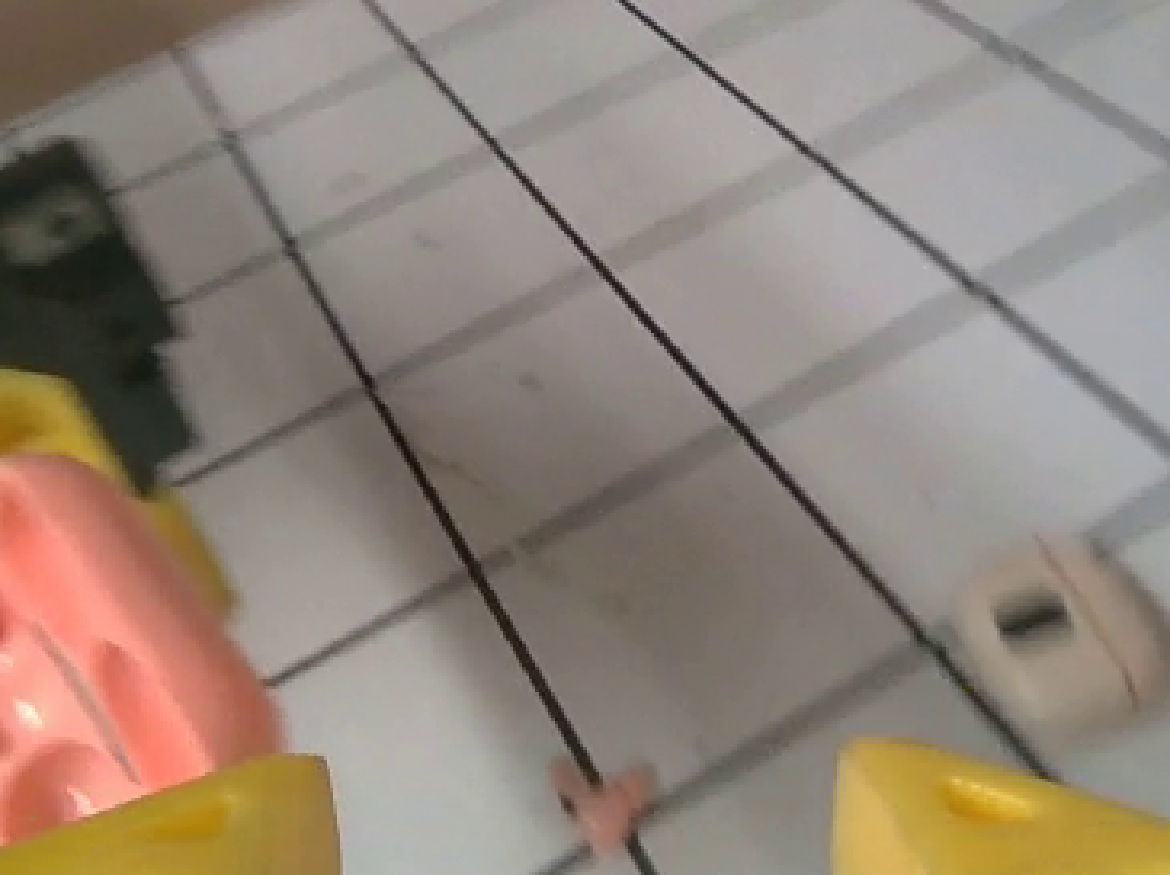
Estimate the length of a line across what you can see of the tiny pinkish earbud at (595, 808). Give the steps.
Real size ≈ 2.4 cm
Endpoints: (563, 806), (649, 812)
Size in the image = √((649 - 563)² + (812 - 806)²) = 86 px
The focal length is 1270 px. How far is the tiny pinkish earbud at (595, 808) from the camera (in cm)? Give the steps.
Distance from the camera = focal length × real size / size in the image = 1270 × 2.4 / 86 = 35.4 cm
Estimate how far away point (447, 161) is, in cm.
56.3
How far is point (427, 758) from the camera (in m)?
0.366
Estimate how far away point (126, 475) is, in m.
0.190
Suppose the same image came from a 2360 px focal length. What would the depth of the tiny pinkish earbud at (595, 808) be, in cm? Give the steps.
Distance from the camera = focal length × real size / size in the image = 2360 × 2.4 / 86 = 65.9 cm
